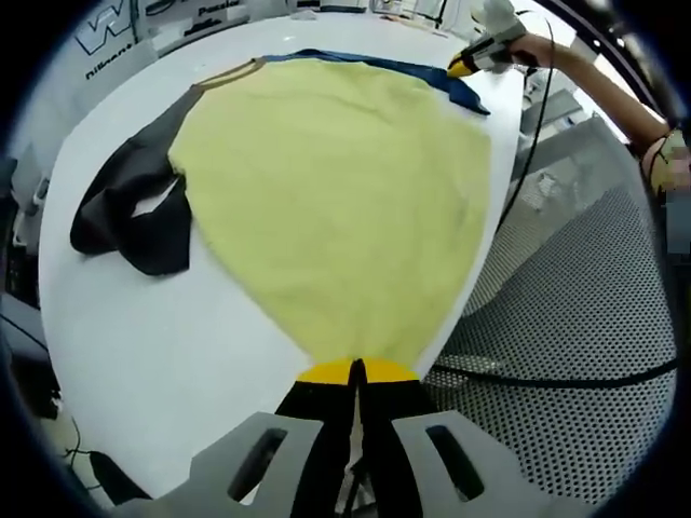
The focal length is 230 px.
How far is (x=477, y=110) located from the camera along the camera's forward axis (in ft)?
0.886

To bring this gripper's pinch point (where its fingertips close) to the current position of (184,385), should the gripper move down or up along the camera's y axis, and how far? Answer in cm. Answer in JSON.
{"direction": "down", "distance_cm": 3.0}

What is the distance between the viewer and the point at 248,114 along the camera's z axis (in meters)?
0.191

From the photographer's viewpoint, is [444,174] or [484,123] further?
[484,123]

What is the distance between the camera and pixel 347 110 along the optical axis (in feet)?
0.682

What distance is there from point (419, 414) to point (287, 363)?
3.23 inches

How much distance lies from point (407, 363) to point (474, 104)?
0.379 m

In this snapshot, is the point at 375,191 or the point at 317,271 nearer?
the point at 317,271

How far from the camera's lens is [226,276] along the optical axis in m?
0.129

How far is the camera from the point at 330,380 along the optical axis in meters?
0.086

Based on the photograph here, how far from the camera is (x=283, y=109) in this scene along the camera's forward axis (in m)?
0.199

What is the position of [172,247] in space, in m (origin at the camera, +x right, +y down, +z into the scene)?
(-0.126, -0.008, 0.126)

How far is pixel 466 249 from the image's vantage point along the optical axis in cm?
16.4

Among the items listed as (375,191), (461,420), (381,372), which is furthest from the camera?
(375,191)

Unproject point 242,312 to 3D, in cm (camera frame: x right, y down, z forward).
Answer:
(-6.5, 3.2, 12.4)

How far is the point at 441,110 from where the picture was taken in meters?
0.242

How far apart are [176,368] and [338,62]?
42.8 centimetres

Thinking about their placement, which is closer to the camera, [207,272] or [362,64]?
[207,272]

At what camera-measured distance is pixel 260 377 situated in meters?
0.112

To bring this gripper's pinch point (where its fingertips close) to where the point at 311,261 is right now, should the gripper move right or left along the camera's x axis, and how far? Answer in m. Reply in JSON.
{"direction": "left", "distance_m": 0.022}

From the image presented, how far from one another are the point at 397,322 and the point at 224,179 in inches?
6.56

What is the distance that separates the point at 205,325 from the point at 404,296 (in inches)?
5.02

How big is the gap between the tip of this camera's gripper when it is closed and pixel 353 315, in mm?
19

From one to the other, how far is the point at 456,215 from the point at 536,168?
0.721 feet

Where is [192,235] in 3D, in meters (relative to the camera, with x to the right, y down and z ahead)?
(-0.113, -0.017, 0.136)

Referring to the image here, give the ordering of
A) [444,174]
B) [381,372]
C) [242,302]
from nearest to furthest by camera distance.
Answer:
[381,372] → [242,302] → [444,174]

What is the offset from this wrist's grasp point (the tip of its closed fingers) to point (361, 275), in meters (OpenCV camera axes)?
(0.009, -0.040, 0.018)
